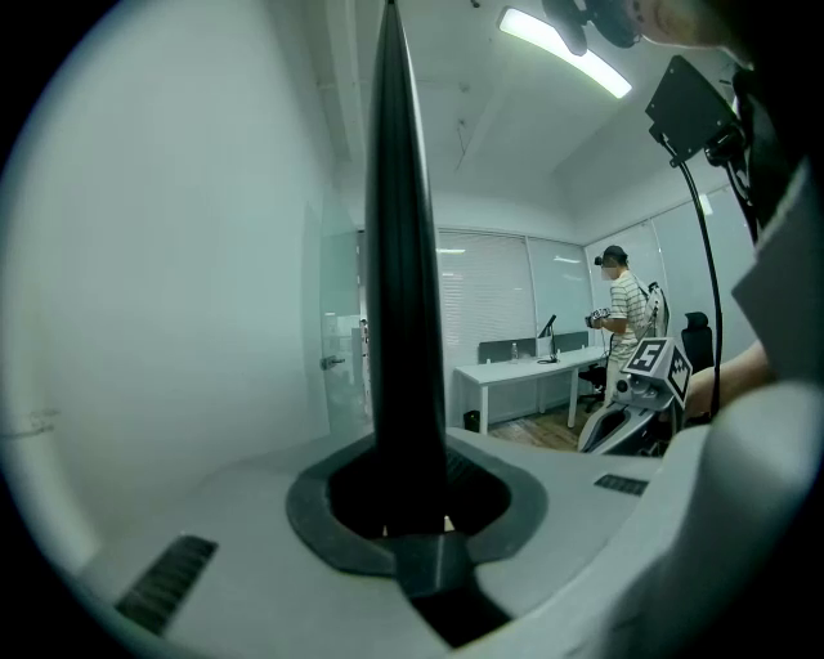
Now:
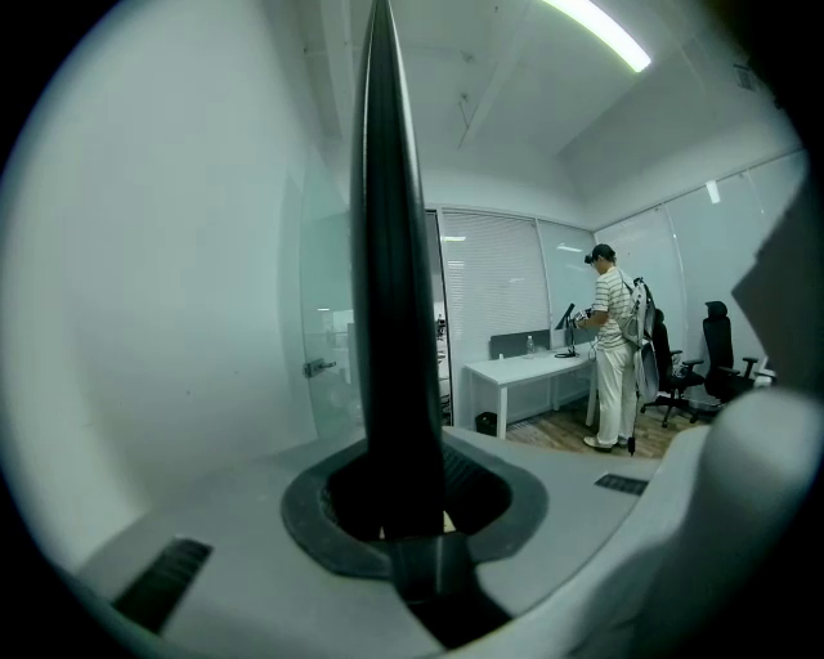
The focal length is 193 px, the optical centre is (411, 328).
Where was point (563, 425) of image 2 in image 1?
[546, 425]
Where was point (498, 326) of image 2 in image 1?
[487, 333]
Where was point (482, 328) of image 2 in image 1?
[471, 336]
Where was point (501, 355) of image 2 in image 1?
[488, 360]
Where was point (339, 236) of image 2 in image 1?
[348, 252]
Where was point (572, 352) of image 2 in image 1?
[553, 358]
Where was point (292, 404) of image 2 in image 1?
[309, 391]
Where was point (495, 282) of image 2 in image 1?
[484, 294]
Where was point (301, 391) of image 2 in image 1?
[316, 382]
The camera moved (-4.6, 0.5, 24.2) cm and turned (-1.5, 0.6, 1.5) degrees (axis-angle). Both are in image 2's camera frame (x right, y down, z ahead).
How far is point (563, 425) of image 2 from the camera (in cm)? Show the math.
Same point in image 1: (546, 425)
Lens distortion: too large to triangulate
Depth by eye ≈ 155.8 cm
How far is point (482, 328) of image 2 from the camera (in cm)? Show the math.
Same point in image 1: (471, 336)
Lens distortion: small
Without the rotation = (471, 336) rotated by (1.5, -0.6, -1.5) degrees = (469, 329)
Parallax in x = 469 - 482 = -13 px
Pixels from centre = 469 - 411 = 58 px
Depth = (focal length * move right - pixels from centre * move ahead) / parallax = (193 * (-4.6) - 58 * 24.2) / (-13) = (-887.8 - 1403.6) / (-13) = -2291.4 / (-13) = 176.3 cm
